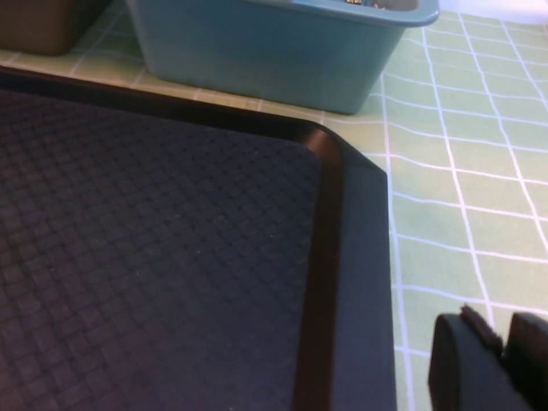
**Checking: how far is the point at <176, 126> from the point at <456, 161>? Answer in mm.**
194 mm

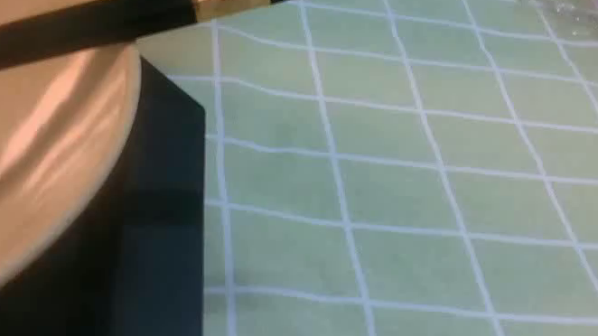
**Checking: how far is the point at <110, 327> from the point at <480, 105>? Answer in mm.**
220 mm

